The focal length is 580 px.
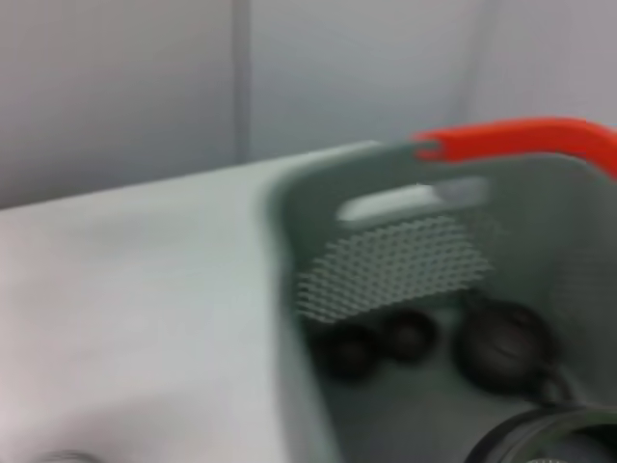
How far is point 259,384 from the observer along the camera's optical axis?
47.1 centimetres

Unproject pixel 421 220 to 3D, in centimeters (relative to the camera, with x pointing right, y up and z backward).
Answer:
(8.3, 1.2, -45.0)

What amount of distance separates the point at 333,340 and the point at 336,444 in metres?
0.082

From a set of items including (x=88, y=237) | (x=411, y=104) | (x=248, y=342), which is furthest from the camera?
(x=411, y=104)

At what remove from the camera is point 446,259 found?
0.485 meters

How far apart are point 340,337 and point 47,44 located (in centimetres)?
43.3

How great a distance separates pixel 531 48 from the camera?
63.1 cm

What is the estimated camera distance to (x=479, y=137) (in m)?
0.414

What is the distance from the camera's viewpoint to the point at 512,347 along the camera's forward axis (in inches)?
17.53

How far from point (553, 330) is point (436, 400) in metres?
0.107

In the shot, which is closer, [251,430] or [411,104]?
[251,430]

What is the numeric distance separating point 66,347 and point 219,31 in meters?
0.380

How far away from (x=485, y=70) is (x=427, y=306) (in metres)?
0.361

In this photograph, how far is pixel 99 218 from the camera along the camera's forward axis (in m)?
0.610

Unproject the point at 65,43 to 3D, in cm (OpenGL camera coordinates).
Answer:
(-26.2, 20.1, -62.0)

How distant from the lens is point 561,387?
0.458 m

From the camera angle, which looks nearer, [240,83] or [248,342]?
[248,342]

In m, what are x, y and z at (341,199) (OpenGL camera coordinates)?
(0.019, 0.025, -0.399)

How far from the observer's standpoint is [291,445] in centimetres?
42.5

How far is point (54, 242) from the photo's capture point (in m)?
0.582

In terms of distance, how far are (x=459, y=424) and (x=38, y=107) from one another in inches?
21.69

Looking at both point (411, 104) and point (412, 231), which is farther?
point (411, 104)

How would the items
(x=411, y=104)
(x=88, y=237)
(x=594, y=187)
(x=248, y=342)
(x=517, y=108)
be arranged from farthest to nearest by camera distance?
(x=411, y=104)
(x=517, y=108)
(x=88, y=237)
(x=248, y=342)
(x=594, y=187)
